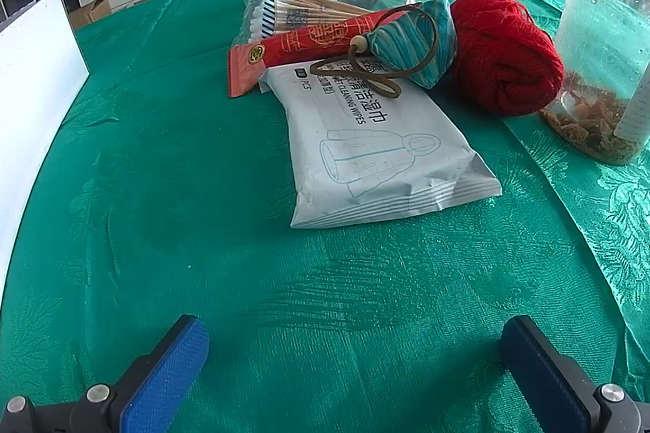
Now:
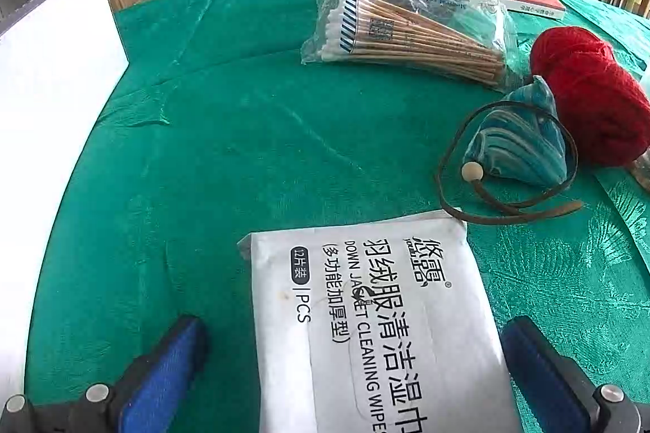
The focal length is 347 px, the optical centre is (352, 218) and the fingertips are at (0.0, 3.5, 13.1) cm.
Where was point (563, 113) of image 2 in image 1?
[460, 70]
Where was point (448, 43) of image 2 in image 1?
[359, 22]
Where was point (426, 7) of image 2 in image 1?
out of view
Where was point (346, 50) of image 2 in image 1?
[267, 40]
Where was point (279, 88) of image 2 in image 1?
[211, 80]
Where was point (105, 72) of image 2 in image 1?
[66, 83]
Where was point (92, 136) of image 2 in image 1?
[56, 138]
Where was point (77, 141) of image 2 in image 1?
[44, 143]
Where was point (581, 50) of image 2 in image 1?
[484, 10]
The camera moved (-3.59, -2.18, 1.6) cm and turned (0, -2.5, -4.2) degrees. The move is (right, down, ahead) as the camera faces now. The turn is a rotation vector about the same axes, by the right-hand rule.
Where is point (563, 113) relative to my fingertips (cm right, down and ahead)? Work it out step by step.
Match in image 1: (460, 70)
Lens distortion: too large to triangulate
Estimated depth ≈ 14.5 cm
Right of the camera ≈ 10.6 cm
Down from the camera ≈ -5.3 cm
Offset = (right, down, depth) − fingertips = (10.6, -5.3, 14.5) − (0.0, 3.5, 13.1) = (10.6, -8.8, 1.4) cm
Between the fingers? no
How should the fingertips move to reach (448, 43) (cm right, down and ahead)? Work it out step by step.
Match in image 1: (359, 22)
Lens distortion: too large to triangulate
Estimated depth ≈ 19.4 cm
Right of the camera ≈ 6.1 cm
Down from the camera ≈ -11.2 cm
Offset = (right, down, depth) − fingertips = (6.1, -11.2, 19.4) − (0.0, 3.5, 13.1) = (6.1, -14.7, 6.3) cm
Between the fingers? no
